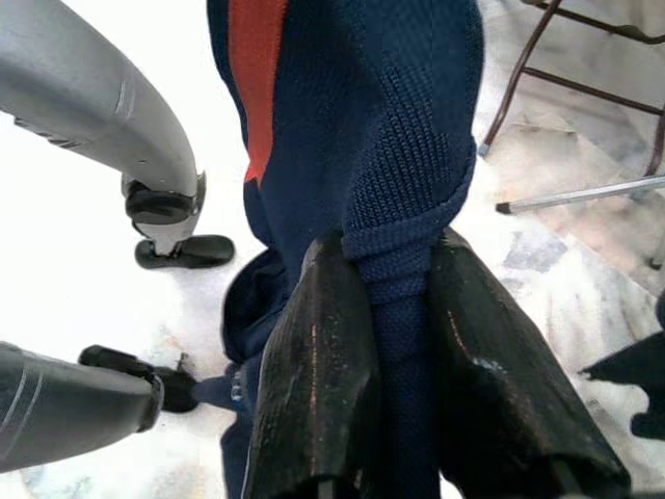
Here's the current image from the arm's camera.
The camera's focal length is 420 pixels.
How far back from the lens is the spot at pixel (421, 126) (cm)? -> 6.4 centimeters.
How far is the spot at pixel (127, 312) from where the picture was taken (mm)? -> 766 millimeters.
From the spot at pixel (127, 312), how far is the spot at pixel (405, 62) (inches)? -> 32.2 inches.
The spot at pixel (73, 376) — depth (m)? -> 0.353 meters.
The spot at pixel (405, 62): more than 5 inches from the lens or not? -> No.
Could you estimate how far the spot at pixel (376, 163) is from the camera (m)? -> 0.068 meters.
